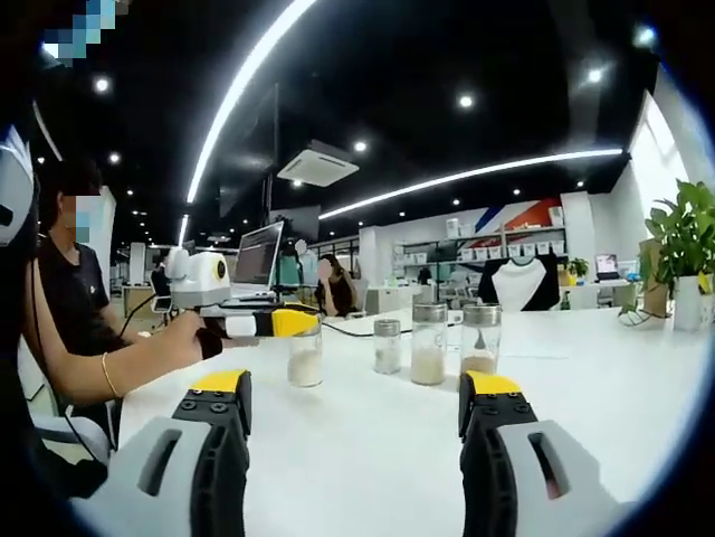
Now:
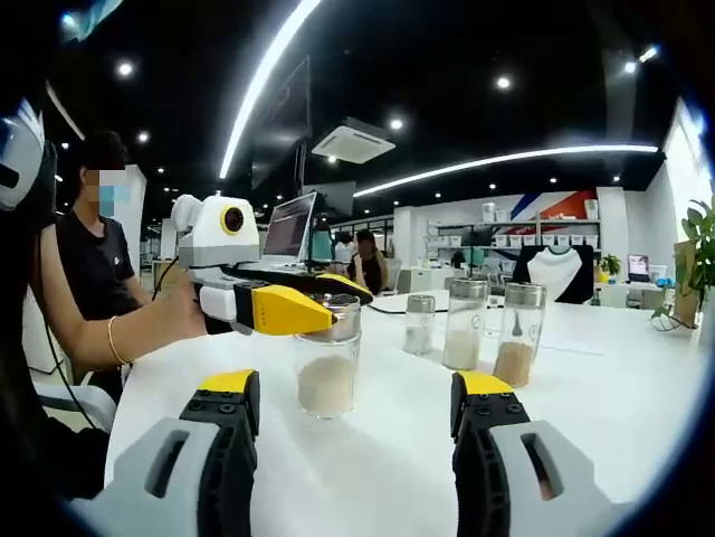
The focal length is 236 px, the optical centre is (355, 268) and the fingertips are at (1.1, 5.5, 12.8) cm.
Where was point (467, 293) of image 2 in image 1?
[428, 317]
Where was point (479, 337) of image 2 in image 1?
[443, 353]
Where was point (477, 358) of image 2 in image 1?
[443, 372]
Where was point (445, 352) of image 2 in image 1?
[412, 370]
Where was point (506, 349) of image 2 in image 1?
[468, 363]
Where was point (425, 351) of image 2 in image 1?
[394, 370]
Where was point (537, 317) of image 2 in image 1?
[495, 333]
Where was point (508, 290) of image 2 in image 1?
[466, 311]
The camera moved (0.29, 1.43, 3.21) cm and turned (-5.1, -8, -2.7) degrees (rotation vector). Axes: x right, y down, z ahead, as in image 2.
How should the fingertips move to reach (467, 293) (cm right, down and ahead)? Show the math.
Same point in image 1: (428, 317)
Lens distortion: small
Without the rotation = (428, 317) rotated by (5.1, 8, 2.7) degrees = (462, 302)
Disparity in y = 302 − 293 = 9 px, too small to triangulate
Depth ≈ 27.3 cm
Right of the camera ≈ 14.2 cm
Down from the camera ≈ 3.2 cm
From the fingertips = (right, down, depth) − fingertips = (14.2, 3.2, 27.3) − (1.1, 5.5, 12.8) = (13.1, -2.3, 14.5) cm
Would the fingertips close on that exact spot? no
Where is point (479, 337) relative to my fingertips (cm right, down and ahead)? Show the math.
Same point in image 1: (443, 353)
Lens distortion: too large to triangulate
Depth ≈ 27.2 cm
Right of the camera ≈ 16.5 cm
Down from the camera ≈ 9.2 cm
From the fingertips = (right, down, depth) − fingertips = (16.5, 9.2, 27.2) − (1.1, 5.5, 12.8) = (15.4, 3.7, 14.4) cm
Would the fingertips close on that exact spot? no
